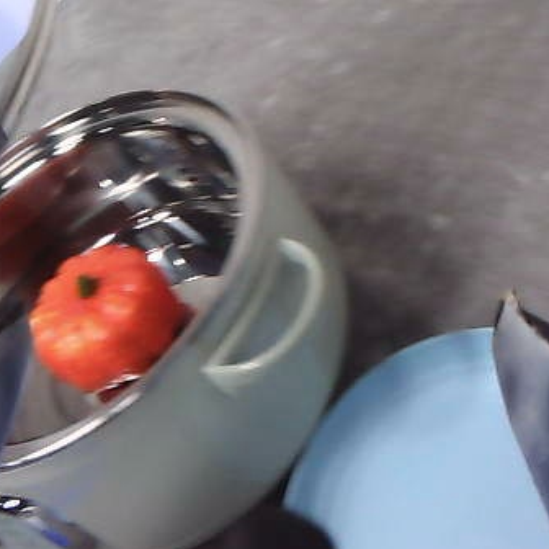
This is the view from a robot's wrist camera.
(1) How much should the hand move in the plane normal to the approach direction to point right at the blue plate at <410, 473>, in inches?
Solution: right by 2.9 inches, down by 7.7 inches
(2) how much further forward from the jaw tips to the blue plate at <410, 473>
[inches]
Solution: about 6.7 inches
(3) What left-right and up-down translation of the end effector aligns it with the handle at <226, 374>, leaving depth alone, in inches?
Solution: left by 0.6 inches, down by 4.5 inches
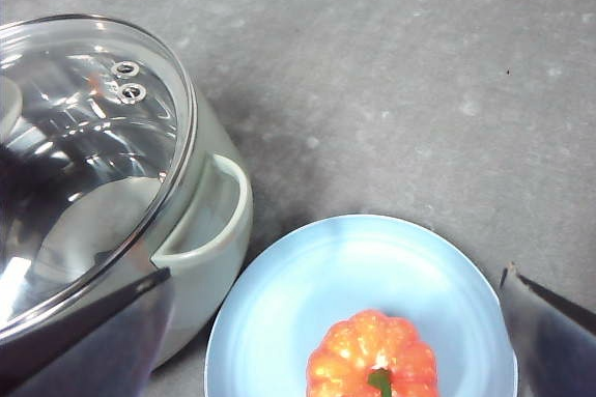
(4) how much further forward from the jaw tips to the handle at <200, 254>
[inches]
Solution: about 3.9 inches
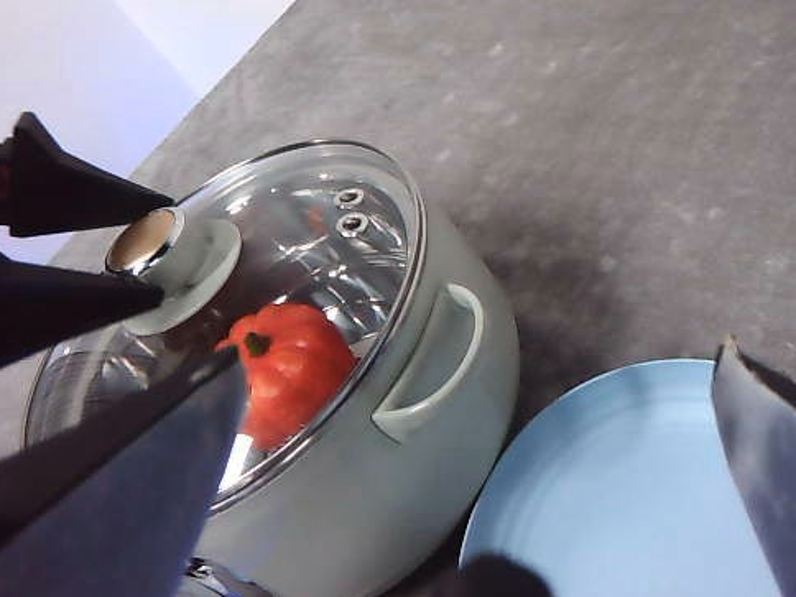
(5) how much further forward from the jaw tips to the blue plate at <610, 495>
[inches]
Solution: about 7.2 inches
